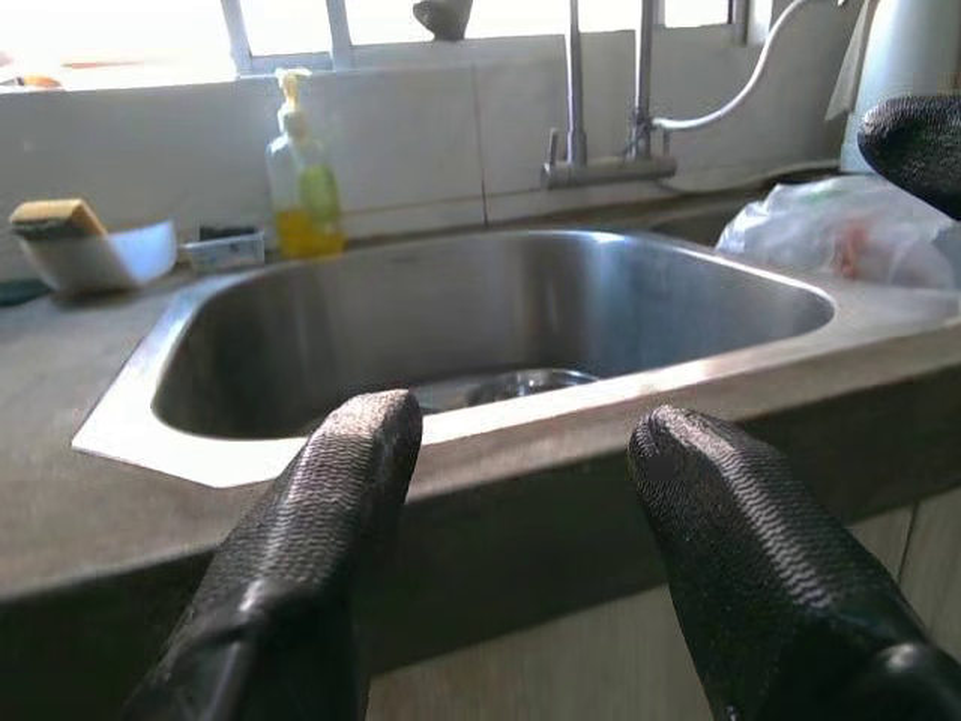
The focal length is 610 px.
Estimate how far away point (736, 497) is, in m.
0.071
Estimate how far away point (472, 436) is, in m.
0.247
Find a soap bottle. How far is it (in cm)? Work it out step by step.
Location: (305, 196)
Endpoints: (285, 71), (314, 255)
Size in pixels = √((314 - 285)² + (255 - 71)²) = 186 px
Physical size ≈ 18.5 cm
Depth = focal length × physical size / size in pixels = 610 × 18.5 / 186 = 60.7 cm
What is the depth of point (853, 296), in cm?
39.6
